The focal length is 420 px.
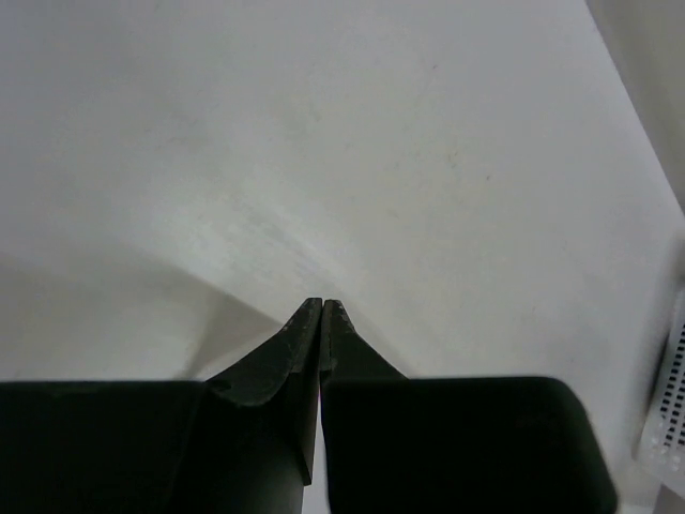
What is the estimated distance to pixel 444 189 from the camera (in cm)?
29.0

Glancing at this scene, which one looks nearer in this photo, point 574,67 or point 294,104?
point 294,104

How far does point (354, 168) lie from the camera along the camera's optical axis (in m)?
0.25

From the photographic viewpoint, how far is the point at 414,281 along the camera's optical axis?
0.933 ft

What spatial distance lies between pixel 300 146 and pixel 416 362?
6.66 inches

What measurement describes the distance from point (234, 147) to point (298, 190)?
0.04 meters

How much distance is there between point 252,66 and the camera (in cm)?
20.5

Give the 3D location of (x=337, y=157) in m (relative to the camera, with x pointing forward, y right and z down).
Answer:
(0.239, 0.002, -0.060)

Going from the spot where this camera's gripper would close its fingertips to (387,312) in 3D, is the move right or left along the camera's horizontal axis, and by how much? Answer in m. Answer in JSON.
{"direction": "right", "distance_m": 0.040}

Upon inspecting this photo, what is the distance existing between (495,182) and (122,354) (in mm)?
277

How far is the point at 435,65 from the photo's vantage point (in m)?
0.27

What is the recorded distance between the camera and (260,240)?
0.22m

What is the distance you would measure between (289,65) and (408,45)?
87 millimetres

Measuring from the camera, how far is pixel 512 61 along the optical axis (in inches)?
12.42

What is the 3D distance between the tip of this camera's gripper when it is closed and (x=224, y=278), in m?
0.08

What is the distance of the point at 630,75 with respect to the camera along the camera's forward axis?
426mm

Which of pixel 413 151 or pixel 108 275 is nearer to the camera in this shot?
pixel 108 275

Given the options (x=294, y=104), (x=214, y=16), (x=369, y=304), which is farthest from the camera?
(x=369, y=304)

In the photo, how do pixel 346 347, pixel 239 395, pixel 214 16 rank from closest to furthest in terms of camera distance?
1. pixel 239 395
2. pixel 346 347
3. pixel 214 16

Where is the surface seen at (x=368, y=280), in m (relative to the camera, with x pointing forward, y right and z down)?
(0.261, 0.021, 0.011)

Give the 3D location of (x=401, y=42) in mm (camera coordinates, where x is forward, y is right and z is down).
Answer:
(254, 41, -136)

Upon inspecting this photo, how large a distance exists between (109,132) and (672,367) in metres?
0.69

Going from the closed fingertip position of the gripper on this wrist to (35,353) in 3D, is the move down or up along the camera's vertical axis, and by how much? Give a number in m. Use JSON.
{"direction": "down", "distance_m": 0.021}

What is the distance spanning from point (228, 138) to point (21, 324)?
119mm

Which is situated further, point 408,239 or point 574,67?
point 574,67

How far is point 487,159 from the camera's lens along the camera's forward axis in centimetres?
31.2

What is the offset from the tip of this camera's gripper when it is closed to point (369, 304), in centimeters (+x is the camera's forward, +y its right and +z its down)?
(11.5, 2.7, 1.0)
